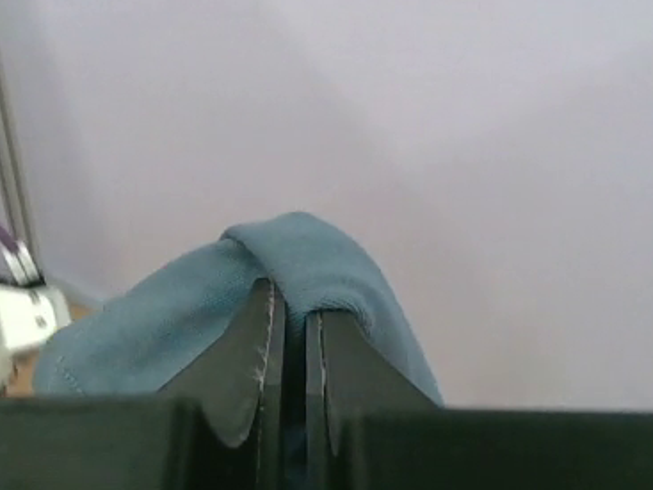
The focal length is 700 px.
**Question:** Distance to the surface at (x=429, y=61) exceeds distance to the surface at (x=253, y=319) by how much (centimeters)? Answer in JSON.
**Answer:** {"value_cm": 53.2}

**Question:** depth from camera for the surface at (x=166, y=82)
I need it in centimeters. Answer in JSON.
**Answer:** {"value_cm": 82.8}

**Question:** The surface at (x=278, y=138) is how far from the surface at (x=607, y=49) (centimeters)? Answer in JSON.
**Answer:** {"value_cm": 35.9}

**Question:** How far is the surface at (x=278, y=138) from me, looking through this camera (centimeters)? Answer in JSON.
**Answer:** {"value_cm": 78.1}

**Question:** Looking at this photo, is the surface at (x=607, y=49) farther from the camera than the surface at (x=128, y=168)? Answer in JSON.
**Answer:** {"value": false}

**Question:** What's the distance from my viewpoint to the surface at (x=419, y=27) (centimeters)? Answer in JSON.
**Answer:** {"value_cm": 63.7}

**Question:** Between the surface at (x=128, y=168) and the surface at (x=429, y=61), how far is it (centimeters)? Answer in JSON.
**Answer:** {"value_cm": 46.9}

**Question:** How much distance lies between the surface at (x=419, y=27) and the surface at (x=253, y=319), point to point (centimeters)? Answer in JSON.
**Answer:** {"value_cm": 57.2}

